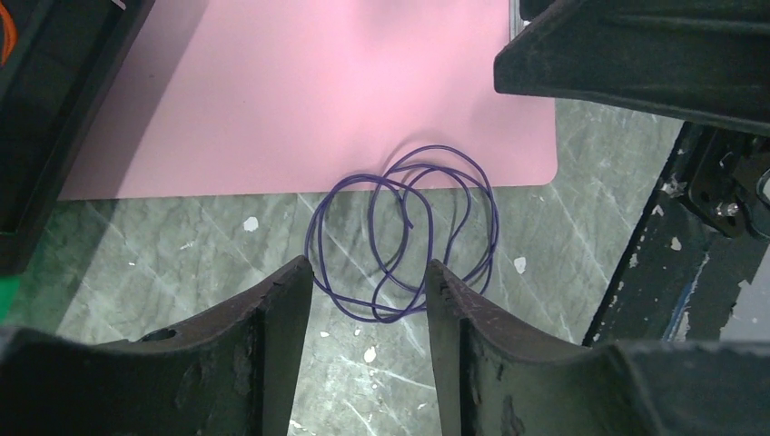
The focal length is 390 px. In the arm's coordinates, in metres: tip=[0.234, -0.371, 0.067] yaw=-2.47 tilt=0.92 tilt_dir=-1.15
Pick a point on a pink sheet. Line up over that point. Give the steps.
Pink sheet: at (273, 97)
Where the gripper would land: (337, 252)
Offset right in the image ≈ -0.033 m
Offset up in the image ≈ 0.076 m
Image right, in the arm's axes = (cos(yaw), sin(yaw)) = (cos(-2.47), sin(-2.47)) = (-0.783, -0.622)
Image up, in the arm's axes = (-sin(yaw), cos(yaw)) = (0.622, -0.783)
Move = offset right × image right + offset up × image up = -0.033 × (-0.783, -0.622) + 0.076 × (0.622, -0.783) = (0.073, -0.039) m
Goal = tip + move = (0.234, -0.371) + (0.073, -0.039) = (0.307, -0.410) m
Distance to move = √(0.073² + (-0.039)²) = 0.083 m
Lined up already (within 0.02 m)? 0.083 ≥ 0.02, so no
